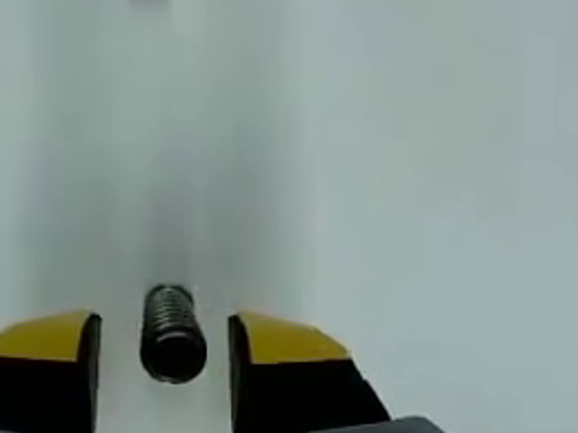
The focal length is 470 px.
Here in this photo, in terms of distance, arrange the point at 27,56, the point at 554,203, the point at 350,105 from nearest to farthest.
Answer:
the point at 27,56 → the point at 350,105 → the point at 554,203

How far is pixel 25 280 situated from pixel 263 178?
91mm

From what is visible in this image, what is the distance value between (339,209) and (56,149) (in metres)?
0.10

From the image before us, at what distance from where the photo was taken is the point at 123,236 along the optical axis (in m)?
0.15

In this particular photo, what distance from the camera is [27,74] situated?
141mm

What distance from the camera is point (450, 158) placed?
0.19m

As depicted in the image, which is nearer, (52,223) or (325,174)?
(52,223)

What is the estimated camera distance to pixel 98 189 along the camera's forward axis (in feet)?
0.49

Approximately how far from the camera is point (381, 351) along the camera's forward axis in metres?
0.18

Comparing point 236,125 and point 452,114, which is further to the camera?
point 452,114

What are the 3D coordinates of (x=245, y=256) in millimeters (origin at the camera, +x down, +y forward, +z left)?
(14, 164, 15)

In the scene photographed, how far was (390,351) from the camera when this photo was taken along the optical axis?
18.1 centimetres

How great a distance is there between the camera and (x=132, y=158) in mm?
152

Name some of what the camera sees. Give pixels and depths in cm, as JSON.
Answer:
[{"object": "spring", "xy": [174, 334], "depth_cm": 9.9}]

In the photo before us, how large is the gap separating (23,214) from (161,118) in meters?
0.06

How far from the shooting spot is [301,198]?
0.554ft

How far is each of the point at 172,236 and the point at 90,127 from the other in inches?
1.86

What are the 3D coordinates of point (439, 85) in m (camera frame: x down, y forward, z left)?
(-0.050, 0.185, -0.065)
